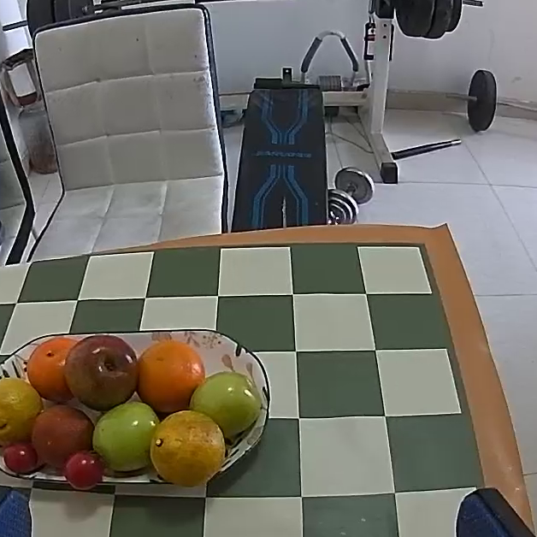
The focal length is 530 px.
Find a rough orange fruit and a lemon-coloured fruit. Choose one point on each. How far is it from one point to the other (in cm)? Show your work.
Rough orange fruit: at (171, 368), depth ≈ 44.3 cm
Lemon-coloured fruit: at (10, 403), depth ≈ 41.8 cm
Offset in the image plane ≈ 14.1 cm
Depth offset = 44.3 - 41.8 = 2.5 cm
Straight-line distance = sqrt(offset in the image plane^2 + depth offset^2) = sqrt(14.1^2 + 2.5^2) = 14.3 cm
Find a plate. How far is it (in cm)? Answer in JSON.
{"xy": [219, 352], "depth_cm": 49.4}
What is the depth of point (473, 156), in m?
1.964
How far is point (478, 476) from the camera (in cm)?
42.0
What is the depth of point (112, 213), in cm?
114.6
